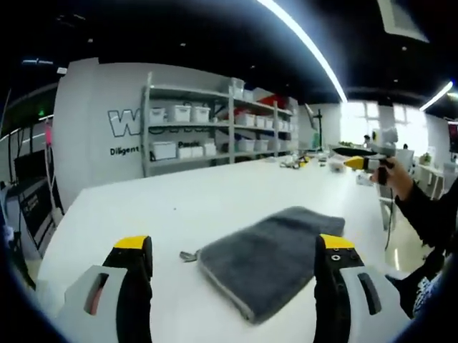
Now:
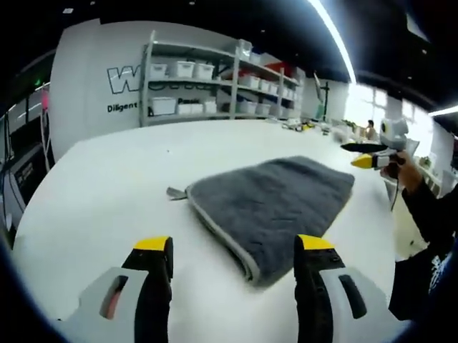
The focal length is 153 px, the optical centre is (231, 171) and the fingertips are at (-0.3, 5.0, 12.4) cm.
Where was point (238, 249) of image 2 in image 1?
[239, 302]
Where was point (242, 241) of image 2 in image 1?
[241, 295]
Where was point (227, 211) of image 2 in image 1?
[230, 272]
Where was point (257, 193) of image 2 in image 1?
[254, 254]
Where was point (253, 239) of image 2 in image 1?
[250, 293]
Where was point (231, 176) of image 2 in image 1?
[232, 240]
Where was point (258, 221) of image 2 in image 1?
[254, 278]
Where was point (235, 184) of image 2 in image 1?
[236, 248]
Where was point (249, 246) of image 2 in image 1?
[246, 299]
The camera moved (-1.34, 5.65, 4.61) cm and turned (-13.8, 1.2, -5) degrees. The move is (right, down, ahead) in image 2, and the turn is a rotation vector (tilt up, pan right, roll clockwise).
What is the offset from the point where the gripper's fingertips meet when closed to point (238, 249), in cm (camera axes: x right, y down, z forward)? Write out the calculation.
Match in image 1: (239, 302)
Lens distortion: too large to triangulate
Depth by eye: about 13.1 cm
Right of the camera: about 0.7 cm
Down from the camera: about 7.5 cm
From the fingertips = (right, down, depth) - fingertips = (0.7, 7.5, 13.1) - (-0.3, 5.0, 12.4) = (1.0, 2.5, 0.7) cm
Would the fingertips close on that exact spot? no
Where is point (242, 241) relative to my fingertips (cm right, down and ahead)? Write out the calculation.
Match in image 1: (241, 295)
Lens distortion: too large to triangulate
Depth by eye: about 13.8 cm
Right of the camera: about 1.0 cm
Down from the camera: about 6.9 cm
From the fingertips = (right, down, depth) - fingertips = (1.0, 6.9, 13.8) - (-0.3, 5.0, 12.4) = (1.3, 1.9, 1.4) cm
Would the fingertips close on that exact spot? no
